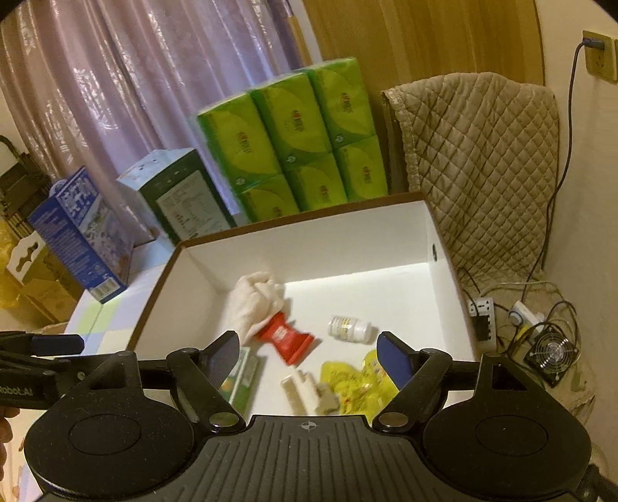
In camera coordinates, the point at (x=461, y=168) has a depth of 18.8 in.
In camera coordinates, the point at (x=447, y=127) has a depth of 17.6 in.
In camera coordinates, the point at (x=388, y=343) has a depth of 4.6 in.
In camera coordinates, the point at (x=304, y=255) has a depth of 15.3 in.
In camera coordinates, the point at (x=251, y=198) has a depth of 16.6 in.
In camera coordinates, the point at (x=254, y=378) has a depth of 13.3 in.
